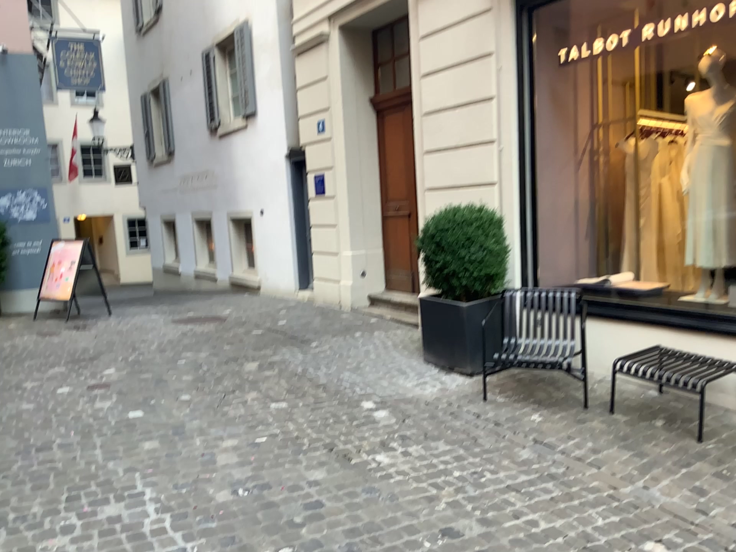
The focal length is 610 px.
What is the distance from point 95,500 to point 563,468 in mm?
2563

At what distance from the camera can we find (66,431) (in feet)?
13.3

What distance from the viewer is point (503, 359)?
4.93 meters

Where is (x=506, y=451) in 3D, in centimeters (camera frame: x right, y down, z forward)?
(90, 110, 382)

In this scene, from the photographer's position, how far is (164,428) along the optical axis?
4.12 meters

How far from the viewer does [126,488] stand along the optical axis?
3182 mm

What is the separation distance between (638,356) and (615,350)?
46 cm

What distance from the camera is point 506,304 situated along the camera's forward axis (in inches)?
193

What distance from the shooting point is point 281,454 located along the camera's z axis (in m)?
3.71

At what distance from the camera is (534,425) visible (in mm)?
4246

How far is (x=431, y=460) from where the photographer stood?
12.1ft

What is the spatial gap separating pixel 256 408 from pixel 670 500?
9.19 feet

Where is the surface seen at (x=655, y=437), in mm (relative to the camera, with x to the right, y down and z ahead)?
(1901, 1040, 3949)

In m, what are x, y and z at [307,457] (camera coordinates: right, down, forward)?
(-0.33, 1.09, 3.68)

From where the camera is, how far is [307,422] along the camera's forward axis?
4.31 m
